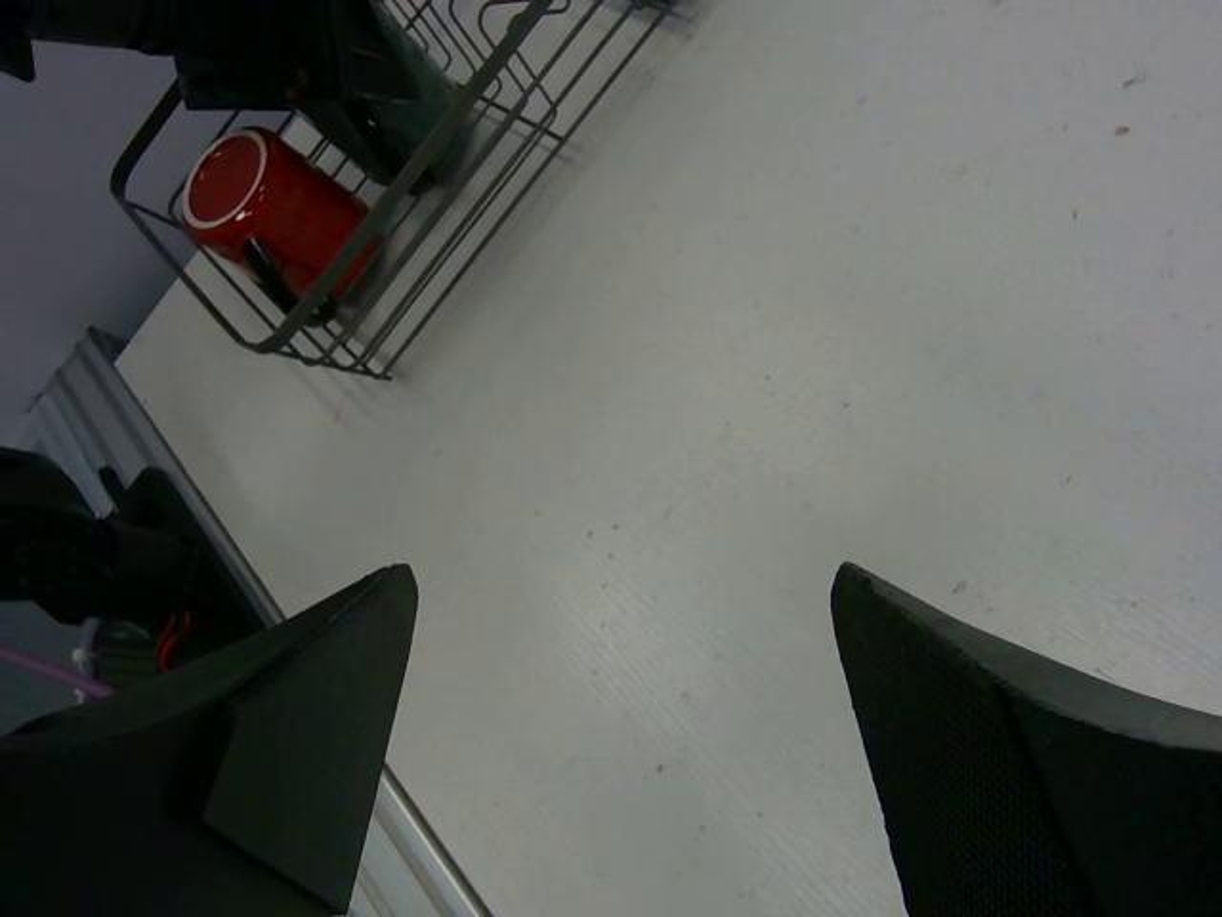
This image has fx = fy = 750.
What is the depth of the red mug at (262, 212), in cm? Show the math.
Actual size ≈ 7.7 cm
Edges: (227, 258), (304, 161)
Apparent size = √((304 - 227)² + (258 - 161)²) = 124 px
Depth = focal length × actual size / apparent size = 750 × 7.7 / 124 = 46.6 cm
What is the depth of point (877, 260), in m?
0.384
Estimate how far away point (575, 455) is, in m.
0.426
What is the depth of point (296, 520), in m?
0.503
